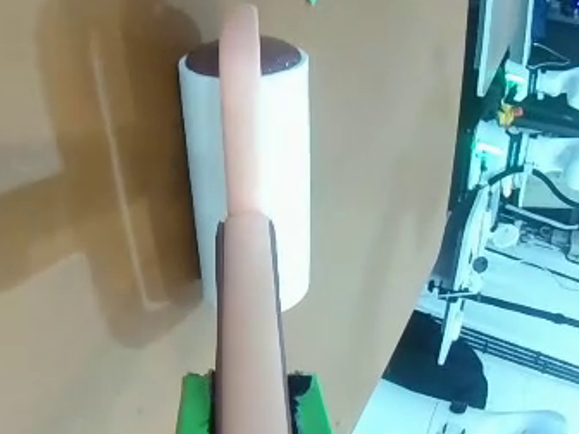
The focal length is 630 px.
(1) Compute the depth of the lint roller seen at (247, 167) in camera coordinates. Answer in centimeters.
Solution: I'd estimate 17.2 centimeters.
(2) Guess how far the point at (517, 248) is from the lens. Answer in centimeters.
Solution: Estimated at 477.5 centimeters.
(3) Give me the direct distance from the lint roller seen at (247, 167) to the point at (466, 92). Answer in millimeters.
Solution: They're about 1728 millimeters apart.
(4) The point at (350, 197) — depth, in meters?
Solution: The camera is 0.445 meters from the point at (350, 197).
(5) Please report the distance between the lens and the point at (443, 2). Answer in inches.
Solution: About 25.2 inches from the camera.
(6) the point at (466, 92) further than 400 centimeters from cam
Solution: No
